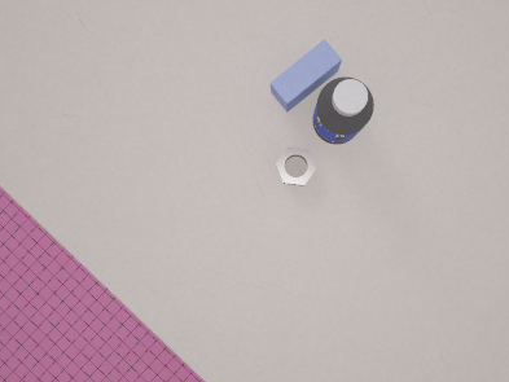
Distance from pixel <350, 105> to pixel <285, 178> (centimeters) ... 12.4
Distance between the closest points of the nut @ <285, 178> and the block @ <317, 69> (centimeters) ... 4.1
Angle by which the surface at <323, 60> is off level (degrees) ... 0
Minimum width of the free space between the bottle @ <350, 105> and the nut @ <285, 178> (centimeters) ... 2.0
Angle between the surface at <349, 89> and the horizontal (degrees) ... 0
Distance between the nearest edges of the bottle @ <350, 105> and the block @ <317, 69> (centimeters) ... 1.5
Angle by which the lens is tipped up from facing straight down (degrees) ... 4
